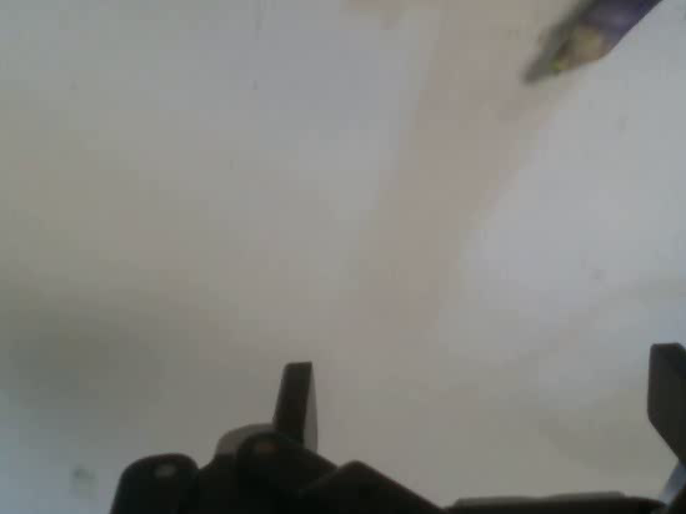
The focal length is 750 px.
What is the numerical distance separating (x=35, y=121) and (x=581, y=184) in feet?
1.13

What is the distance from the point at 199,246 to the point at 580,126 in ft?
0.82

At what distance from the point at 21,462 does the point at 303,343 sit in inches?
7.63

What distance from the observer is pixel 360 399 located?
1.579ft

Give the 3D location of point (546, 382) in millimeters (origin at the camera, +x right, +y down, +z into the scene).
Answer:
(128, 79, 479)

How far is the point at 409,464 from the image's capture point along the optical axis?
48.3 cm

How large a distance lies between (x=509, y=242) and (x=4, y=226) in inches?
12.56

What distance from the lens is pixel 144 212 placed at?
1.574ft

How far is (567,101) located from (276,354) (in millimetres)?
243

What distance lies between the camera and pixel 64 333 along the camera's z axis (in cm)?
48.2

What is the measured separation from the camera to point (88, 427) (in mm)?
484

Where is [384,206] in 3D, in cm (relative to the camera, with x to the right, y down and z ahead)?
(2.6, -3.2, 47.8)

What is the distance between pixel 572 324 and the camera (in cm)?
47.8

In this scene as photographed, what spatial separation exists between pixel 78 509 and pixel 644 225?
40.0cm

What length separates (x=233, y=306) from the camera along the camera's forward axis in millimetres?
481

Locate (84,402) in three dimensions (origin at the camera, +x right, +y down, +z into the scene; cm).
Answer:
(-16.4, 9.3, 48.3)

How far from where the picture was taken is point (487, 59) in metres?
0.47

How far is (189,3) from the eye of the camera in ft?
1.55
